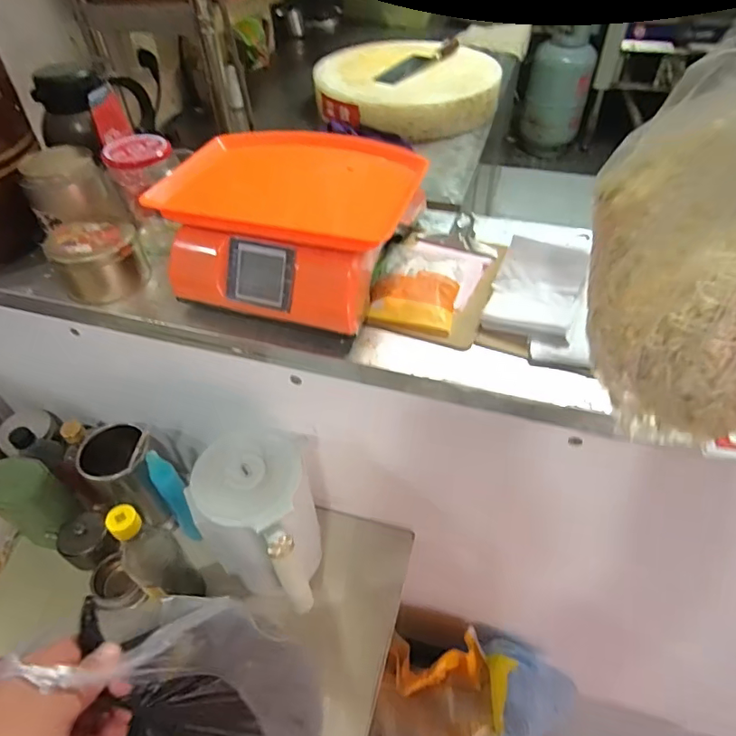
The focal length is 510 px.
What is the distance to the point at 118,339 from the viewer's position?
2.255 feet

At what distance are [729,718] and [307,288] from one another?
1.20 metres

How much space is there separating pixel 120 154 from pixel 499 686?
3.335 ft

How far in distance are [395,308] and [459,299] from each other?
0.08 metres

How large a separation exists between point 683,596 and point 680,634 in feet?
0.29

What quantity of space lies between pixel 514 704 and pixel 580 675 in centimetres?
33.4

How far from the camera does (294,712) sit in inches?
18.16

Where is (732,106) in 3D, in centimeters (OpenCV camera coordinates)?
(19.7, -14.1, 27.5)

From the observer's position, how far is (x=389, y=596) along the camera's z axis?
72.0 centimetres

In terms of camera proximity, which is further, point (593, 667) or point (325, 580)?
point (593, 667)

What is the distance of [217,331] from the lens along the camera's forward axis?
610 mm

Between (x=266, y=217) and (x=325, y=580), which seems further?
(x=325, y=580)

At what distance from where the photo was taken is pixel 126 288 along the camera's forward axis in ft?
2.08

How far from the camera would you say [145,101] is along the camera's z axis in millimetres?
836

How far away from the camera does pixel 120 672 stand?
37.8cm

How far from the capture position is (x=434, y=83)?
1181 millimetres

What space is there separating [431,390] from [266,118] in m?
1.50

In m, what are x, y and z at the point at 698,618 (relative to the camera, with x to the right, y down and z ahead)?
(0.673, 0.511, 1.038)

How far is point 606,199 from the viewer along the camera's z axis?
1.235ft

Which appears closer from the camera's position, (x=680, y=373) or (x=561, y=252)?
(x=680, y=373)

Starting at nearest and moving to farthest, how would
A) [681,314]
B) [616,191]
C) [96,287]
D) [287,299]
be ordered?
[681,314]
[616,191]
[287,299]
[96,287]

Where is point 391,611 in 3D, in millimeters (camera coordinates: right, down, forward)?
(32, 337, 706)

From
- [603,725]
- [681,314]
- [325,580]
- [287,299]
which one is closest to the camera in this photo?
[681,314]
